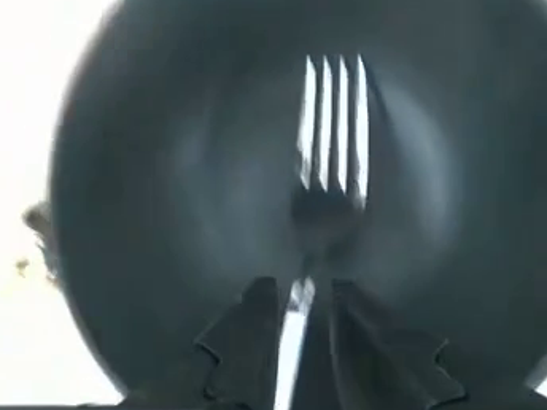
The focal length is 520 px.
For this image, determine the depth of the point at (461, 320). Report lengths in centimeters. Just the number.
14.9
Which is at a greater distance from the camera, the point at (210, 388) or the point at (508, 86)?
point at (508, 86)
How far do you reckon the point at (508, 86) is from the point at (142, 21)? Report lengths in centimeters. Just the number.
11.1
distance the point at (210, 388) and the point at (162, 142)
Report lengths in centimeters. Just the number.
13.4
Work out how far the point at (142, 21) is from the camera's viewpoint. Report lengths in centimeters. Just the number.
16.1
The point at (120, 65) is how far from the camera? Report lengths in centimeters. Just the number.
16.5
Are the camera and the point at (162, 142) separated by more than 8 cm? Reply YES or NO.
YES
